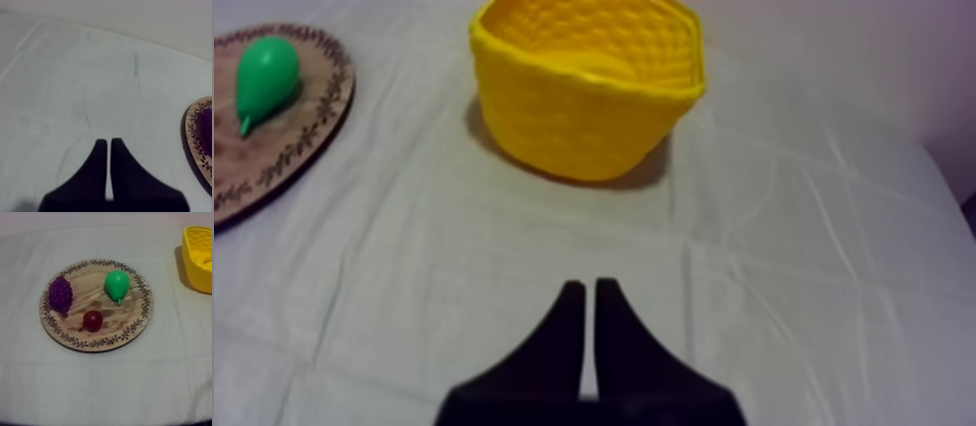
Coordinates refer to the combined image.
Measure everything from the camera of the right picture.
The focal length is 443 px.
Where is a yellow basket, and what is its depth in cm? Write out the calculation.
Location: (577, 124)
Endpoints: (478, 90), (705, 90)
Size in the image = 705 - 478 = 227 px
Real size: about 16.8 cm
Distance = focal length * real size / size in the image = 443 * 16.8 / 227 = 32.8 cm
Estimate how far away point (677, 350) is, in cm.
28.7
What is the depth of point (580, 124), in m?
0.306
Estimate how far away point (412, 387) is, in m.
0.225
